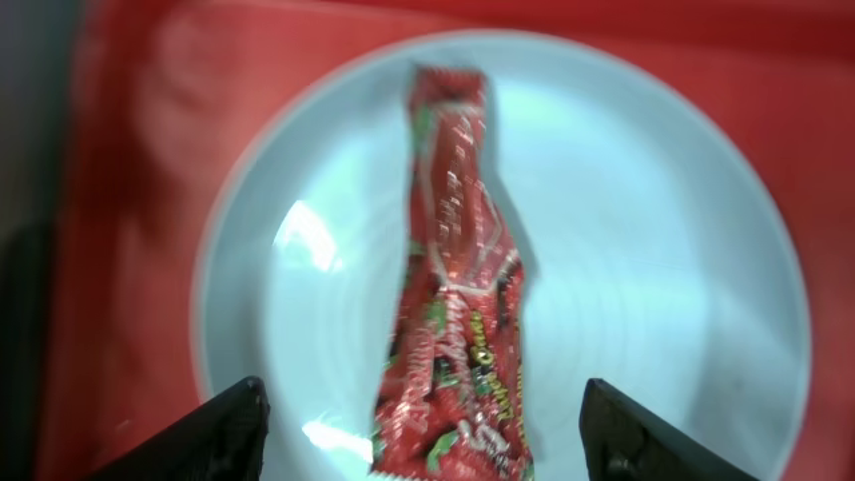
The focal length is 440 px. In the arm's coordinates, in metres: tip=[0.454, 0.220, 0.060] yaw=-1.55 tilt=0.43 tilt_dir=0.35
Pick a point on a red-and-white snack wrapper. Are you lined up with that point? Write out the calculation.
Red-and-white snack wrapper: at (453, 336)
Where the gripper would land: (444, 345)
Error right in the image ~ 0.003 m
Error up in the image ~ 0.004 m
Image right, in the arm's axes = (cos(yaw), sin(yaw)) = (cos(-1.55), sin(-1.55)) = (0.021, -1.000)
Image up, in the arm's axes = (-sin(yaw), cos(yaw)) = (1.000, 0.021)
Move = error right * image right + error up * image up = 0.003 * (0.021, -1.000) + 0.004 * (1.000, 0.021) = (0.004, -0.003) m
Target = tip + move = (0.454, 0.220) + (0.004, -0.003) = (0.458, 0.217) m
Distance to move = sqrt(0.004**2 + (-0.003)**2) = 0.005 m
Lined up (within 0.02 m)? 0.005 < 0.02, so yes
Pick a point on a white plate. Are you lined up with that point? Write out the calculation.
White plate: at (641, 254)
Where the gripper would land: (444, 345)
Error right in the image ~ 0.061 m
Error up in the image ~ 0.030 m
Image right, in the arm's axes = (cos(yaw), sin(yaw)) = (cos(-1.55), sin(-1.55)) = (0.021, -1.000)
Image up, in the arm's axes = (-sin(yaw), cos(yaw)) = (1.000, 0.021)
Move = error right * image right + error up * image up = 0.061 * (0.021, -1.000) + 0.030 * (1.000, 0.021) = (0.031, -0.060) m
Target = tip + move = (0.454, 0.220) + (0.031, -0.060) = (0.485, 0.160) m
Distance to move = sqrt(0.031**2 + (-0.060)**2) = 0.068 m
Lined up (within 0.02 m)? 0.068 >= 0.02, so no
